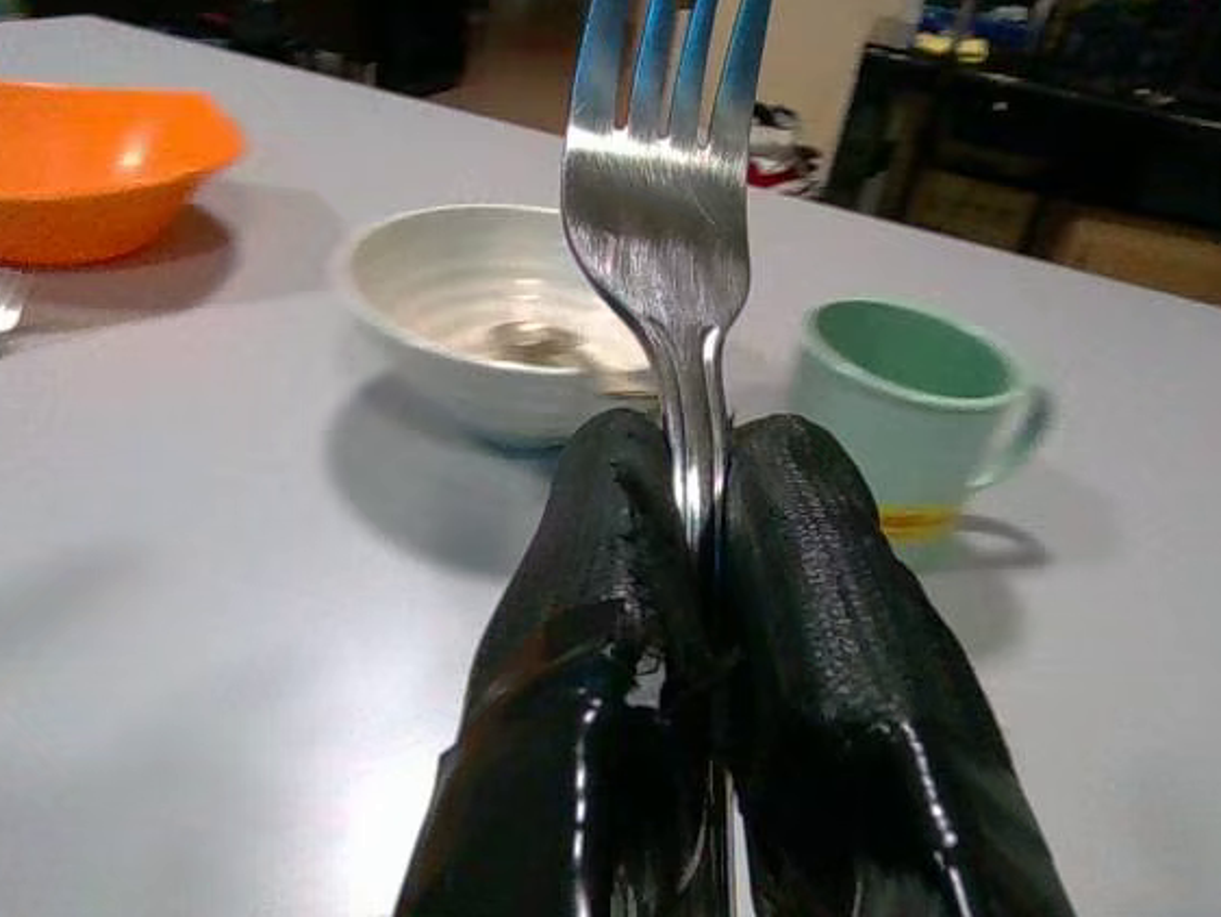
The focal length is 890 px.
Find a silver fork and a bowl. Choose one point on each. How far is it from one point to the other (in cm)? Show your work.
Silver fork: pixel (655, 198), depth ≈ 11.7 cm
Bowl: pixel (51, 172), depth ≈ 48.1 cm
Offset in the image plane ≈ 33.1 cm
Depth offset = 48.1 − 11.7 = 36.4 cm
Straight-line distance = √(offset in the image plane² + depth offset²) = √(33.1² + 36.4²) = 49.2 cm
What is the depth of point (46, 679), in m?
0.23
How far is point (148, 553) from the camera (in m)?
0.28
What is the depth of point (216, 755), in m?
0.22
